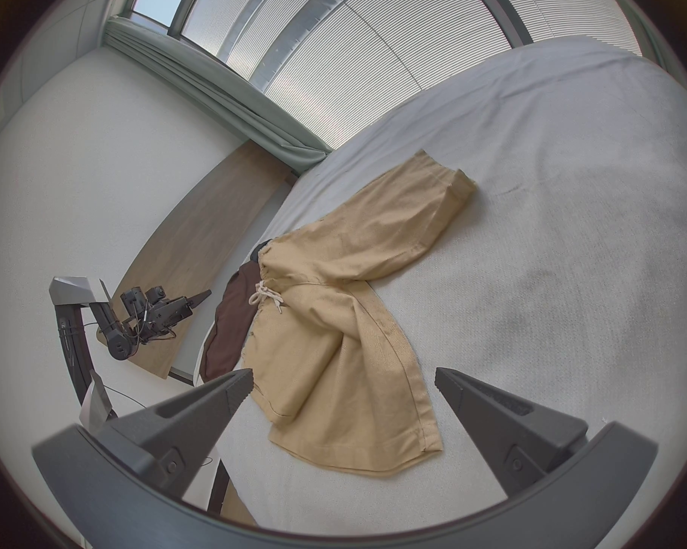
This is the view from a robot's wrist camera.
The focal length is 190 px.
**Question:** For this photo, is the spot at (337, 265) or the spot at (335, 392) closer to the camera?
**Answer:** the spot at (335, 392)

**Question:** How long would a straight line from the spot at (416, 442) to the spot at (423, 433) be, in cm?
**Answer:** 0.8 cm

**Question:** How far does the spot at (431, 301) lie from the point of view of this shot, in cm?
**Answer:** 17.1 cm

**Question:** Which is further into the scene, the spot at (416, 442) or the spot at (222, 167)?
**Answer:** the spot at (222, 167)

